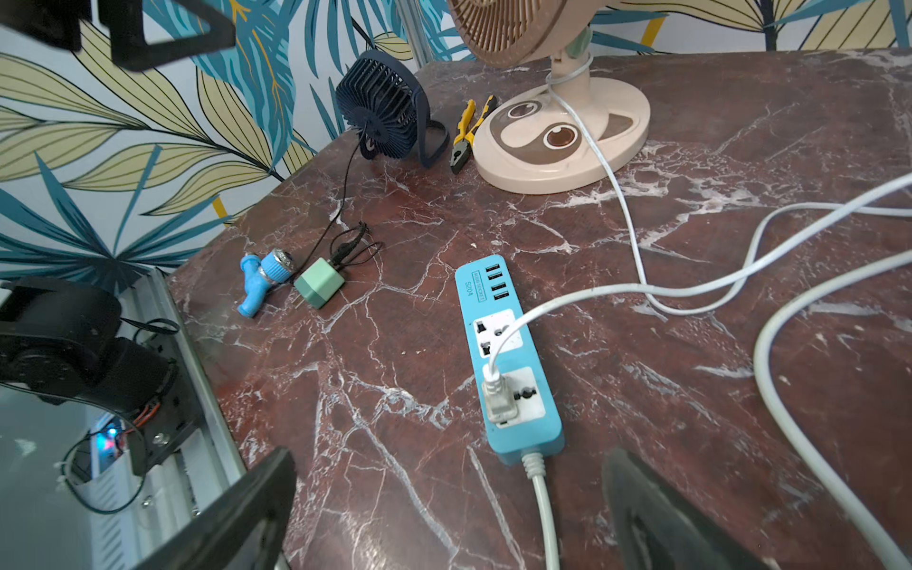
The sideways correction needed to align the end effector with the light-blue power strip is 5.4 cm right.
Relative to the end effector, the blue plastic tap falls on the left.
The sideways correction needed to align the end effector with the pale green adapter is 15.4 cm left.
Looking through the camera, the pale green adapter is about 37.3 cm away.
